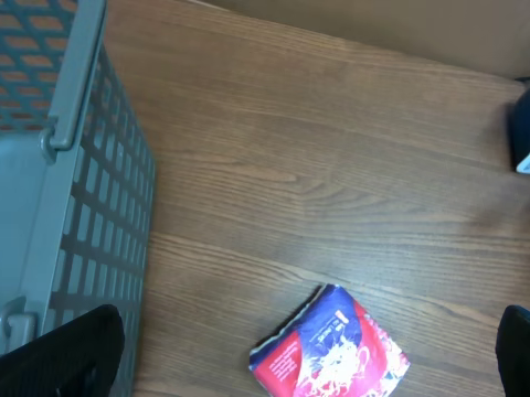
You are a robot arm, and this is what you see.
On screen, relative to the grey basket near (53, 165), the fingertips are lower.
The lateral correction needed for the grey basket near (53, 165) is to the left.
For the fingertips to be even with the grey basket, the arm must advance 4.9 inches.
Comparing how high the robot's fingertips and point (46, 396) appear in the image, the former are higher.
